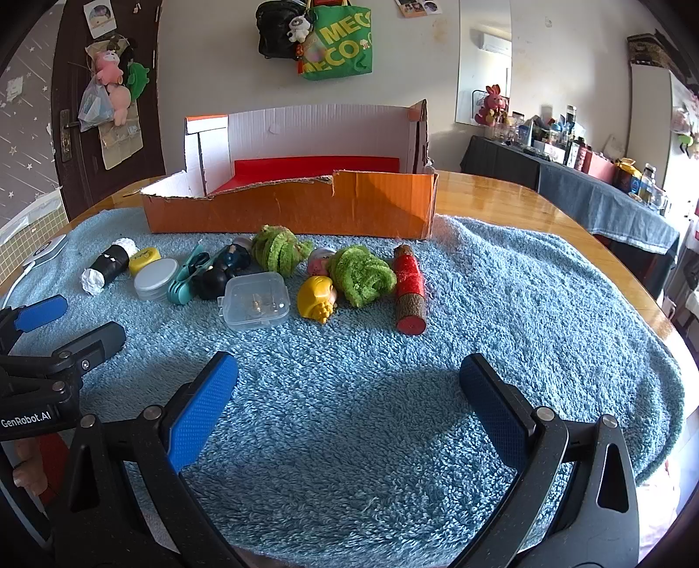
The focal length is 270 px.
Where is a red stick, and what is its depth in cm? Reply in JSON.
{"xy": [410, 288], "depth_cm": 14.0}
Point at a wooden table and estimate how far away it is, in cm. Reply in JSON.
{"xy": [524, 205], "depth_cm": 34.1}
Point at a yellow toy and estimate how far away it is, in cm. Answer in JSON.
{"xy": [316, 299], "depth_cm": 13.1}
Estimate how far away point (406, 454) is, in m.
0.08
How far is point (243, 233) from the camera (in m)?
0.22
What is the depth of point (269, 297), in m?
0.13
